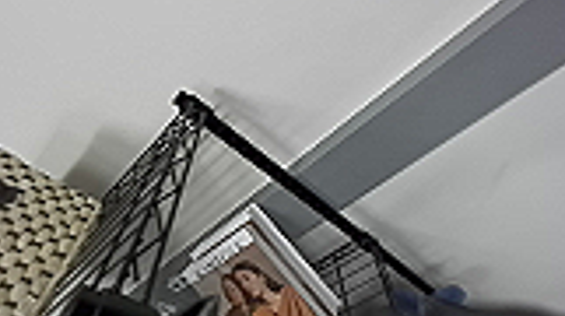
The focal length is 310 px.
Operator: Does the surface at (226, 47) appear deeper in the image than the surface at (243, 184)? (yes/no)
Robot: No
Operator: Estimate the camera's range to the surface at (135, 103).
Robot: Roughly 0.499 metres.
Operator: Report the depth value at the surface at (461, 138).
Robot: I'd say 0.548 metres.
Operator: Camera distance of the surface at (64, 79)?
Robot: About 0.474 metres.
